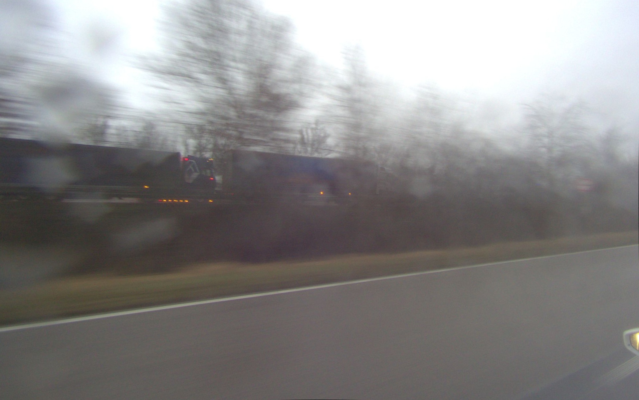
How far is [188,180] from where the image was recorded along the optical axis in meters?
11.5

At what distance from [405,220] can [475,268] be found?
17.2 feet

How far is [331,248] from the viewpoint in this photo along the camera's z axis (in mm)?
11597

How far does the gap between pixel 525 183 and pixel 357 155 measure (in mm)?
12490

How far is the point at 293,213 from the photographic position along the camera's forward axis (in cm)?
1079

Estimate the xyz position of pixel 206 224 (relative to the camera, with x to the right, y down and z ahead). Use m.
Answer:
(-3.36, 0.61, 9.55)

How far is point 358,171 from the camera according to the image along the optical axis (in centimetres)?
1236

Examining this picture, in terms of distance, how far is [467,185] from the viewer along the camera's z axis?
51.7 ft

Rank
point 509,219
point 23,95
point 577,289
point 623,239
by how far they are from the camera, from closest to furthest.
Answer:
point 577,289 → point 23,95 → point 623,239 → point 509,219

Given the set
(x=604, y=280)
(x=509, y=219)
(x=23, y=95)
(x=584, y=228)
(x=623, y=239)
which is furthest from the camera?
(x=584, y=228)

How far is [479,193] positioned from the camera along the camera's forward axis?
15.3m

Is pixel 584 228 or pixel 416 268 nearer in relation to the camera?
pixel 416 268

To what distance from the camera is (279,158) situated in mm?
10652

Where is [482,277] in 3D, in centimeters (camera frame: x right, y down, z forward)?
(325, 147, 665)

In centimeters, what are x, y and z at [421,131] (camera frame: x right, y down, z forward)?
(435, -297, 1432)

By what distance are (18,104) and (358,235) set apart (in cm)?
1062

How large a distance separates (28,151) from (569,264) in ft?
46.2

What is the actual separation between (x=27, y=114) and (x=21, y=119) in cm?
37

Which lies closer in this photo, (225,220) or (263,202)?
(225,220)

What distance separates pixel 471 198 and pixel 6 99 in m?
17.2

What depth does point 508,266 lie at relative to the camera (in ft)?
25.8

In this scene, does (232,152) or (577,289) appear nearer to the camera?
(577,289)

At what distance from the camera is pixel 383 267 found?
7.50 metres
